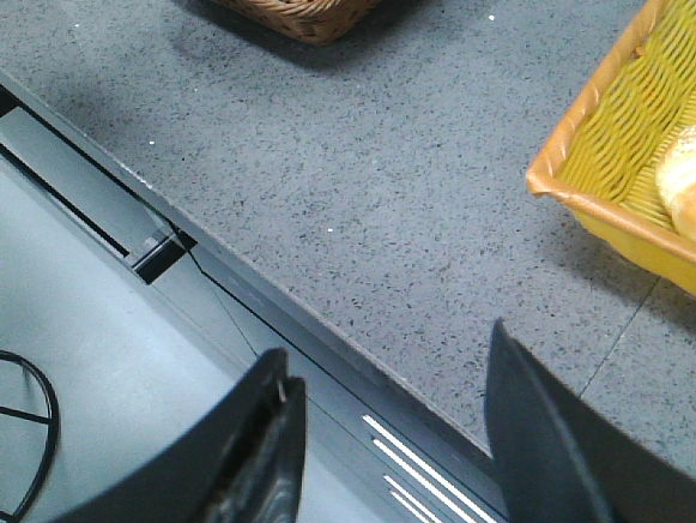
In the photo, the yellow basket @ (688, 62) is found to the right of the gripper.
Seen from the wrist camera, the brown wicker basket @ (313, 11) is offset from the fingertips by 52 mm left.
The along-axis distance from the fingertips to the brown wicker basket @ (313, 11) works out to 342 mm.
Counting only the direction the gripper points, the yellow basket @ (688, 62) is ahead of the jaw tips by 325 mm.
In the gripper's frame, the brown wicker basket @ (313, 11)'s up/down displacement from the approach line is 66 mm up.
